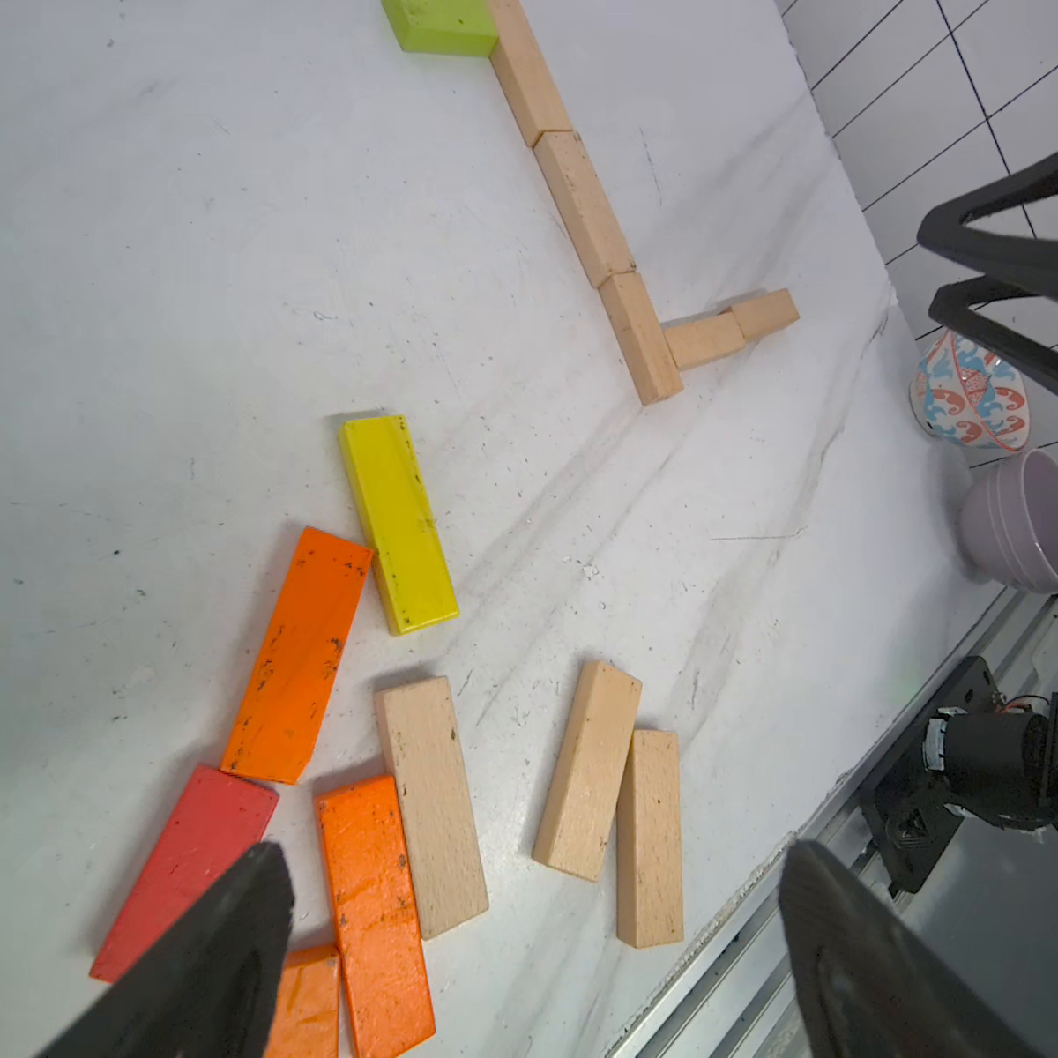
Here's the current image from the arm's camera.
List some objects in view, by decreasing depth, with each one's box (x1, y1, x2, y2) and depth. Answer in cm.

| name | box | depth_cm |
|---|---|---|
| natural wooden block | [728, 289, 800, 342] | 42.0 |
| natural wooden block | [664, 312, 746, 370] | 38.7 |
| natural wooden block | [600, 272, 683, 405] | 35.6 |
| natural wooden block | [533, 130, 635, 288] | 35.6 |
| natural wooden block | [488, 0, 572, 148] | 35.5 |
| natural wooden block | [616, 730, 684, 948] | 27.7 |
| natural wooden block | [533, 660, 642, 882] | 26.9 |
| yellow wooden block | [341, 415, 459, 635] | 25.3 |
| natural wooden block | [375, 677, 489, 940] | 24.0 |
| orange wooden block | [317, 776, 436, 1058] | 21.6 |
| orange wooden block | [220, 528, 373, 785] | 21.5 |
| natural wooden block | [264, 946, 340, 1058] | 20.1 |
| natural wooden block | [90, 765, 279, 982] | 20.1 |

